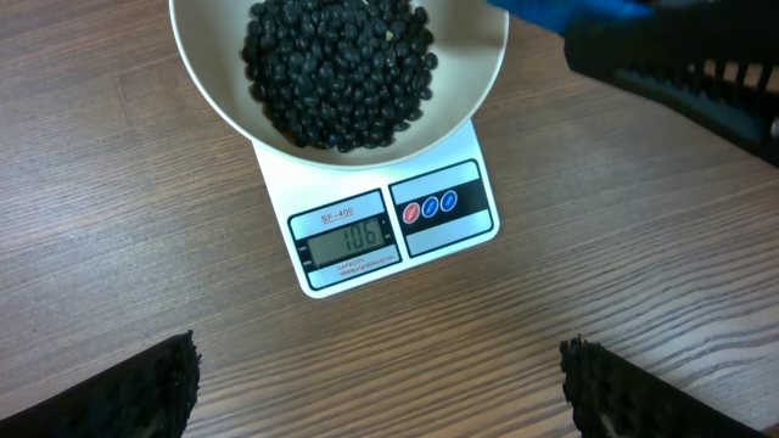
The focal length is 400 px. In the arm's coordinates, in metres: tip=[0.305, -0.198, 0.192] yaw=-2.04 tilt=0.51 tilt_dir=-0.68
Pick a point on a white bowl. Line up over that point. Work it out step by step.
White bowl: at (469, 24)
Going straight down, the gripper lands at: (359, 277)
Offset right in the picture ≈ 0.061 m
Offset up in the picture ≈ 0.156 m
Picture right, in the arm's axes = (cos(yaw), sin(yaw)) = (cos(-2.04), sin(-2.04)) = (-0.452, -0.892)
Picture up, in the arm's axes = (-sin(yaw), cos(yaw)) = (0.892, -0.452)
Move = offset right × picture right + offset up × picture up = 0.061 × (-0.452, -0.892) + 0.156 × (0.892, -0.452) = (0.112, -0.125) m
Goal = tip + move = (0.305, -0.198) + (0.112, -0.125) = (0.417, -0.323) m
Length of the move = √(0.112² + (-0.125)²) = 0.168 m
Lined up before the move (within 0.02 m)? 0.168 ≥ 0.02, so no
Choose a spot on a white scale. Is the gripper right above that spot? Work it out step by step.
White scale: at (371, 223)
Going straight down, the gripper lands at: (359, 277)
Offset right in the picture ≈ 0.008 m
Offset up in the picture ≈ 0.039 m
Picture right, in the arm's axes = (cos(yaw), sin(yaw)) = (cos(-2.04), sin(-2.04)) = (-0.452, -0.892)
Picture up, in the arm's axes = (-sin(yaw), cos(yaw)) = (0.892, -0.452)
Move = offset right × picture right + offset up × picture up = 0.008 × (-0.452, -0.892) + 0.039 × (0.892, -0.452) = (0.031, -0.025) m
Goal = tip + move = (0.305, -0.198) + (0.031, -0.025) = (0.336, -0.223) m
Length of the move = √(0.031² + (-0.025)²) = 0.040 m
Lined up (within 0.02 m)? 0.040 ≥ 0.02, so no
